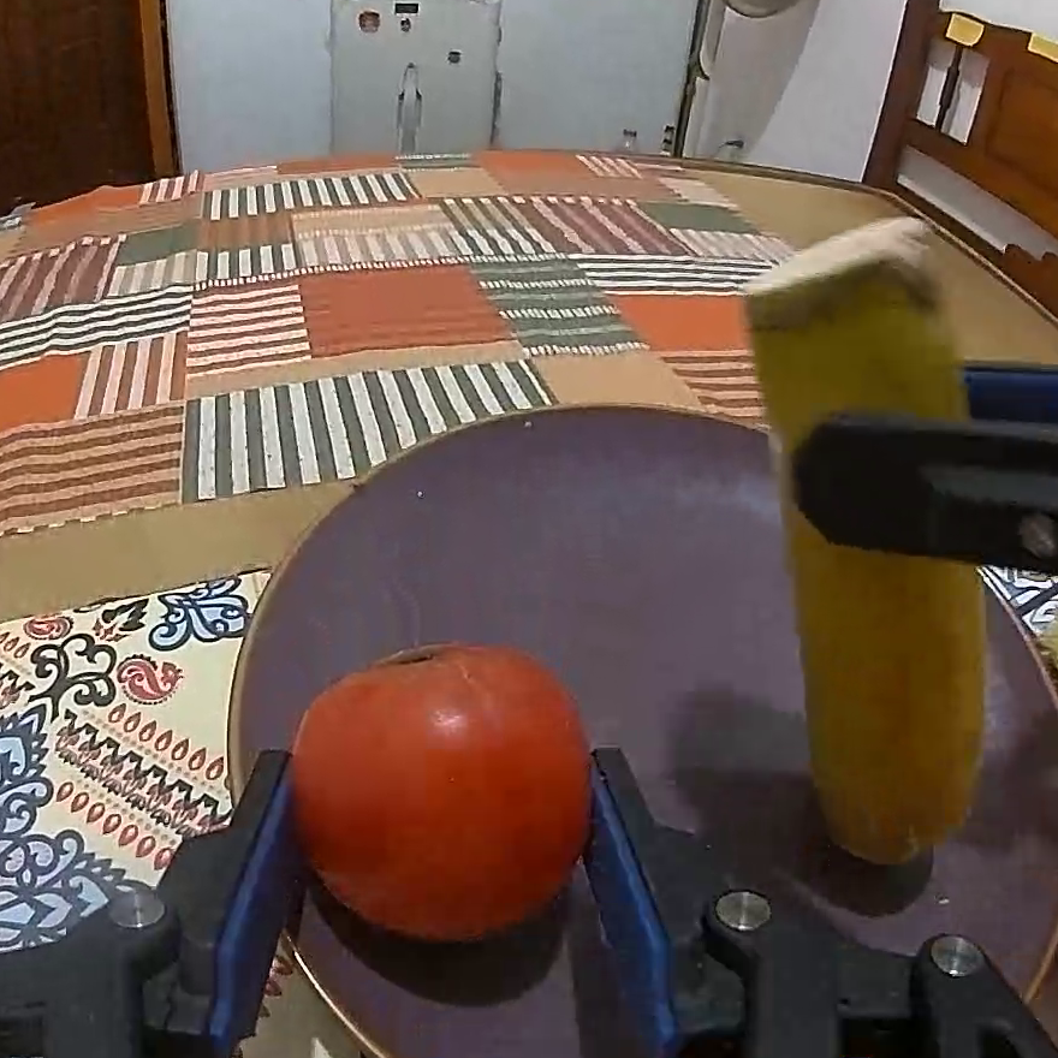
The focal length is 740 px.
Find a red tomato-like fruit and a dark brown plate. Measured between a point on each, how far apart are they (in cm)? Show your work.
Red tomato-like fruit: pixel (441, 774), depth: about 9.4 cm
Dark brown plate: pixel (601, 541), depth: about 18.7 cm
Gap across the image: about 5.4 cm
Depth gap = 18.7 - 9.4 = 9.3 cm
Distance = sqrt(gap across the image^2 + depth gap^2) = sqrt(5.4^2 + 9.3^2) = 10.8 cm
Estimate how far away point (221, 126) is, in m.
1.572
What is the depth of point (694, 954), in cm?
7.2
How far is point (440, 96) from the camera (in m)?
1.335
